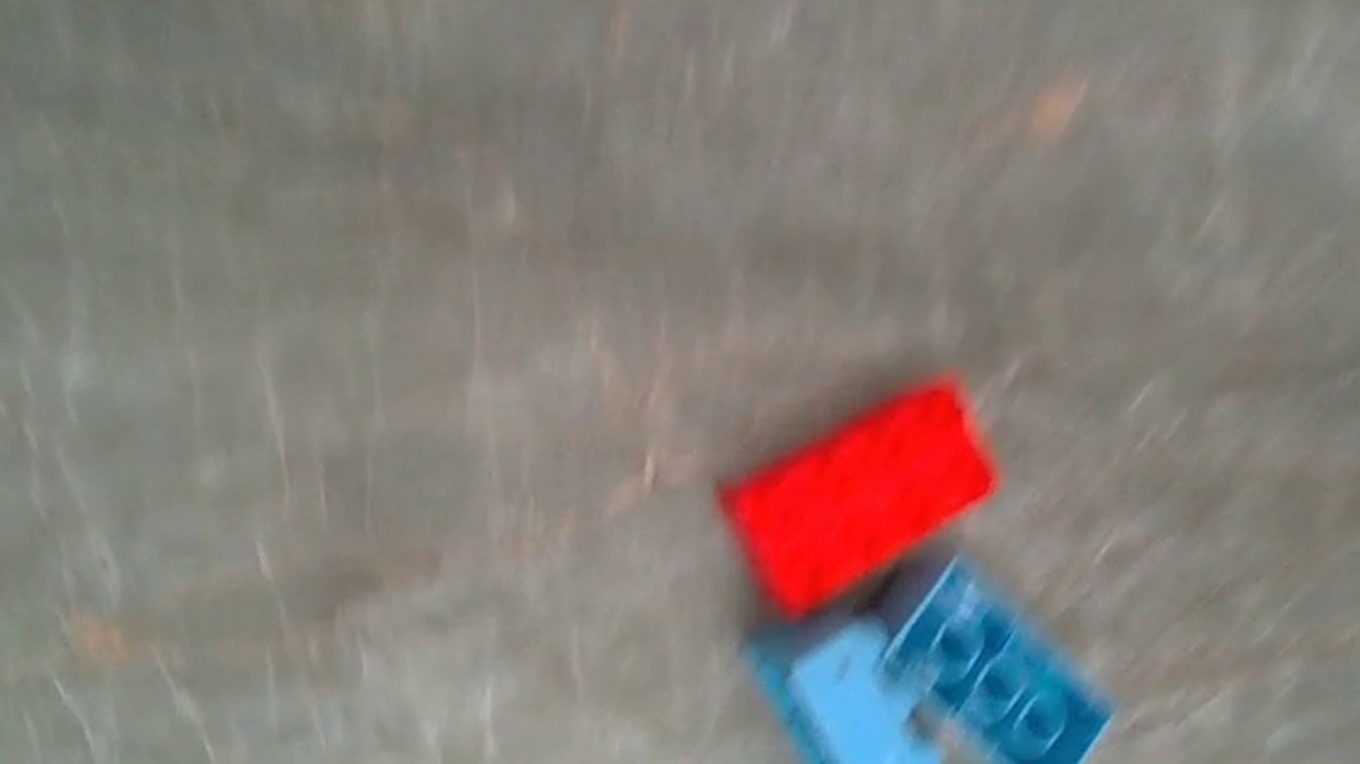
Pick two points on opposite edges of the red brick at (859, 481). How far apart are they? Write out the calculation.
Real size ~ 3.5 cm
Edge pixels: (832, 431), (901, 559)
Apparent size = sqrt((901 - 832)**2 + (559 - 431)**2) = 145 px
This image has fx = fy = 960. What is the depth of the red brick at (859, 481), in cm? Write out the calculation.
Distance from the camera = focal length * real size / apparent size = 960 * 3.5 / 145 = 23.2 cm
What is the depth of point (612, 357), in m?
0.228
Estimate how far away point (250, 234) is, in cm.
20.4
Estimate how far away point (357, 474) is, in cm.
21.1
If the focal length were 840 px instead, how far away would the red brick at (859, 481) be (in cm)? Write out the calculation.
Distance from the camera = focal length * real size / apparent size = 840 * 3.5 / 145 = 20.3 cm
